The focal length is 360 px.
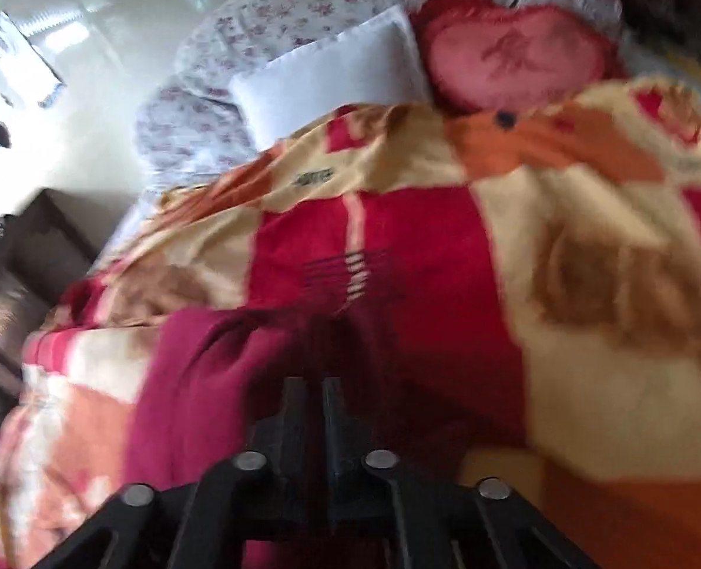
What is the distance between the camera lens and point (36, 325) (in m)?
1.75

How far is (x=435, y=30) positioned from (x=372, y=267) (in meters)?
0.58

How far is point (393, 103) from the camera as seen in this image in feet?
1.97

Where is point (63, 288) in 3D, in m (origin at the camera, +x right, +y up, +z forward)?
(-1.806, -0.010, 1.774)

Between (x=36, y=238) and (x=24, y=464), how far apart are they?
1.82 meters

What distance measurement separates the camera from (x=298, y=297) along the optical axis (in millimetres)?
362

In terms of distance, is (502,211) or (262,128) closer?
(502,211)

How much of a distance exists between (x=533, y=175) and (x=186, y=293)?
0.40 metres

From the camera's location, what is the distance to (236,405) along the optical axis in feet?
0.43

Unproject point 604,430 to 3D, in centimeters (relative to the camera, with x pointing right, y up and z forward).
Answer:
(14.7, -7.9, 15.5)

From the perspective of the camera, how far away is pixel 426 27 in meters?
0.59

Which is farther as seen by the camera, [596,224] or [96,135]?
[96,135]

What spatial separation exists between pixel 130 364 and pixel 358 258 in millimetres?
258

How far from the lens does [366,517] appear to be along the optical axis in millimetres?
65

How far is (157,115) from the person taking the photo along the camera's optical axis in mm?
791

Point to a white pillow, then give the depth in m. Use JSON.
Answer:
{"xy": [332, 68], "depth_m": 0.595}

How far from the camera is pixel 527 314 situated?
247 millimetres

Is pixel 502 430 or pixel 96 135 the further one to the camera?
pixel 96 135
